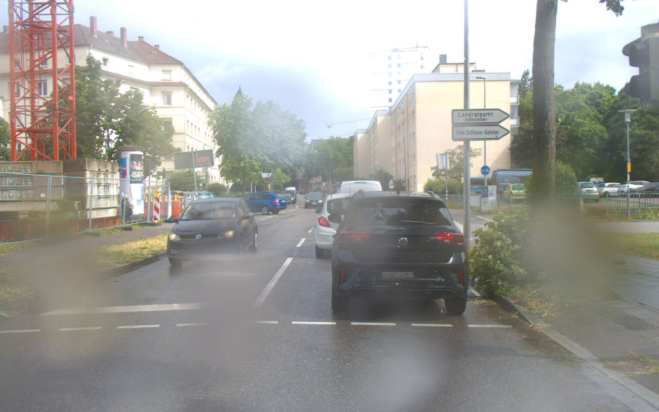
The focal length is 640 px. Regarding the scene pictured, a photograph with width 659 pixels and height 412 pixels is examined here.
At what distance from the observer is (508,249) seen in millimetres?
9655

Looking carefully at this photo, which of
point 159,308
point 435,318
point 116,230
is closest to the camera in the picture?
point 435,318

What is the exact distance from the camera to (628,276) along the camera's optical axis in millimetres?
9885

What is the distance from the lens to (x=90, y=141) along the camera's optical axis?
126 ft

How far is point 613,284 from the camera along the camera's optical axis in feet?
30.3

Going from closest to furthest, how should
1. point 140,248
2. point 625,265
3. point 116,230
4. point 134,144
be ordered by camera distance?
point 625,265 → point 140,248 → point 116,230 → point 134,144

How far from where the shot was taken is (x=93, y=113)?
3788 cm

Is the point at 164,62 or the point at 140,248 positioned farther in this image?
the point at 164,62

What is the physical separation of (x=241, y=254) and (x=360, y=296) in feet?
23.8

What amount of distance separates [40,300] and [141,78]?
229 feet

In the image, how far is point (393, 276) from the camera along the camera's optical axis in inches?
309

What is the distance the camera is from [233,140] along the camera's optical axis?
64.9 meters

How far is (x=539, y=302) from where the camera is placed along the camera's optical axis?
332 inches

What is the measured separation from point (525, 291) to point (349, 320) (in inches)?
111

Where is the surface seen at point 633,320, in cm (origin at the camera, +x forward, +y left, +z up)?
(707, -337, -121)

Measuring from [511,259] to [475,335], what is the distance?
2338 millimetres

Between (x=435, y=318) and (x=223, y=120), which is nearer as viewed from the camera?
(x=435, y=318)

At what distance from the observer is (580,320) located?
7491 millimetres

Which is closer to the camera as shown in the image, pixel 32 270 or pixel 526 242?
pixel 526 242

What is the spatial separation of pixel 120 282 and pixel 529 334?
7517 millimetres

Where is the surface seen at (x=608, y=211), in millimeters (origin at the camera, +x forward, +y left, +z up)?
(29598, -13020, -252)

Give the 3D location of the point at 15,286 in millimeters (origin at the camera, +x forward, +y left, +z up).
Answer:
(10487, 5022, -1228)

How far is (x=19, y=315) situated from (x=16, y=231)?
852 inches
